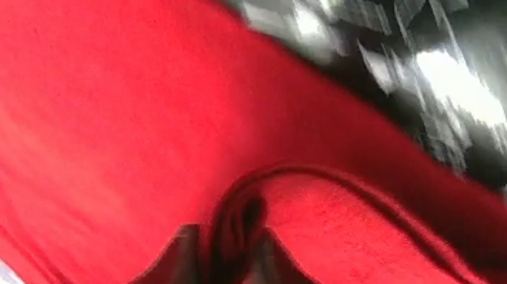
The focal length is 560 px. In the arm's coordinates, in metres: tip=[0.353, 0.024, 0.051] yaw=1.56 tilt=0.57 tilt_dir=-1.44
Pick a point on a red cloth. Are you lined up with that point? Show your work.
Red cloth: at (74, 107)
Where the gripper would land: (295, 137)
Error right in the image ≈ -0.104 m
Error up in the image ≈ -0.050 m (measured in the arm's xy plane; from this camera angle, the point appears above the landing spot)
Image right, in the arm's axes = (cos(yaw), sin(yaw)) = (cos(1.56), sin(1.56)) = (0.011, 1.000)
Image up, in the arm's axes = (-sin(yaw), cos(yaw)) = (-1.000, 0.011)
Move = error right · image right + error up · image up = -0.104 · (0.011, 1.000) + (-0.050) · (-1.000, 0.011) = (0.049, -0.105) m
New position = tip + move = (0.353, 0.024) + (0.049, -0.105) = (0.402, -0.081) m
Distance to move = √(0.049² + (-0.105)²) = 0.116 m
Lined up (within 0.02 m)? 0.116 ≥ 0.02, so no
